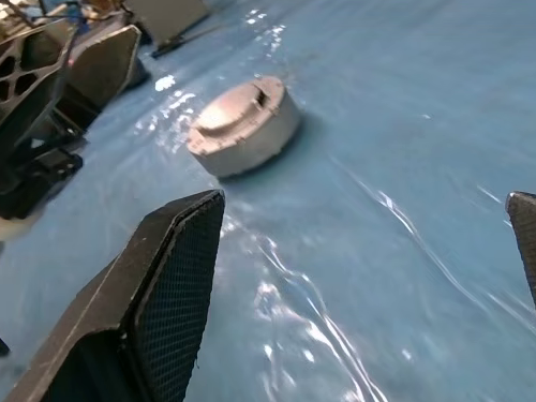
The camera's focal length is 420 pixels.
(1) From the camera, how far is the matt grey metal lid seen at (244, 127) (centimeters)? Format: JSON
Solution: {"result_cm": 31.7}
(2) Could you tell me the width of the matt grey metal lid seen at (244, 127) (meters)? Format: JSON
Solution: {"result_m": 0.087}
